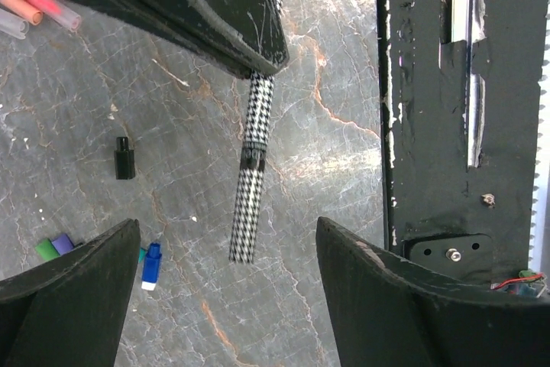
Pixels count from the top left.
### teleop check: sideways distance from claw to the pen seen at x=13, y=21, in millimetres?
158 millimetres left.

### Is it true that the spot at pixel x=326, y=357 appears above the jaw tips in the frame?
No.

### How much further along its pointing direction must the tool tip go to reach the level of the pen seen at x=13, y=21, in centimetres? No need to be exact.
17 centimetres.

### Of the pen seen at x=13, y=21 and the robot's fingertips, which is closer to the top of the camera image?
The pen seen at x=13, y=21.

